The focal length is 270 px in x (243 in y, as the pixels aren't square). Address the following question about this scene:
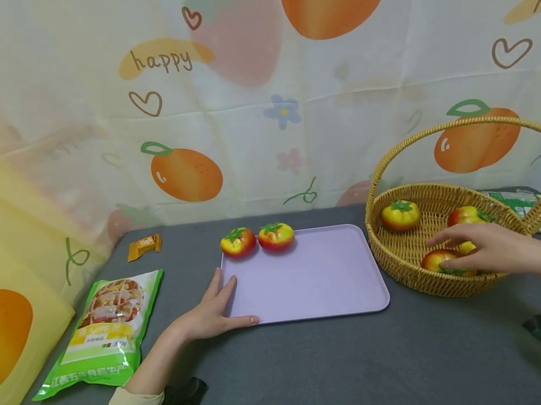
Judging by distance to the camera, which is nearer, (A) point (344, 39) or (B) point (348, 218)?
(A) point (344, 39)

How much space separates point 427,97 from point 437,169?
193mm

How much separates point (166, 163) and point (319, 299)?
432 millimetres

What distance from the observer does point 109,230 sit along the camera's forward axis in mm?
690

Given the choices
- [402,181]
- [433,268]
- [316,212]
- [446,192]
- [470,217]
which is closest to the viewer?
[433,268]

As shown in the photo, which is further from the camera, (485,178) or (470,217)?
(485,178)

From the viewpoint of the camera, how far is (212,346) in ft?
1.453

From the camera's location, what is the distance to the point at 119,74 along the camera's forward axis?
0.454 m

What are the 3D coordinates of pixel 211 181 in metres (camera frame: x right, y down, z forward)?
(-0.131, -0.052, 0.614)

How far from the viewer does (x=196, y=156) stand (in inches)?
22.31

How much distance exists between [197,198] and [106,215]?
0.223 metres

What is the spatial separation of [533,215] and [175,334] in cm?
57.6

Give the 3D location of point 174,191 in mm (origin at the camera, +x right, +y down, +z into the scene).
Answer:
(-222, -29, 643)

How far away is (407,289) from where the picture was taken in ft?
1.521

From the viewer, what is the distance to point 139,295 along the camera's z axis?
0.516 metres

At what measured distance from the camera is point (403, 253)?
1.707ft

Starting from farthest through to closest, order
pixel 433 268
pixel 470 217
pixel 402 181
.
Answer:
1. pixel 402 181
2. pixel 470 217
3. pixel 433 268

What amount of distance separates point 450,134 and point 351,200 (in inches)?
9.96

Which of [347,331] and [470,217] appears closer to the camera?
[347,331]

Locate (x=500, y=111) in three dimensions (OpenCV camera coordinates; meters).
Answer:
(0.431, -0.190, 0.496)

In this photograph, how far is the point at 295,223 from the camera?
2.327 feet

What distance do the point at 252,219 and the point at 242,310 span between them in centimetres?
28.9

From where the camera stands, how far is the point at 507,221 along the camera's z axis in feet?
1.521
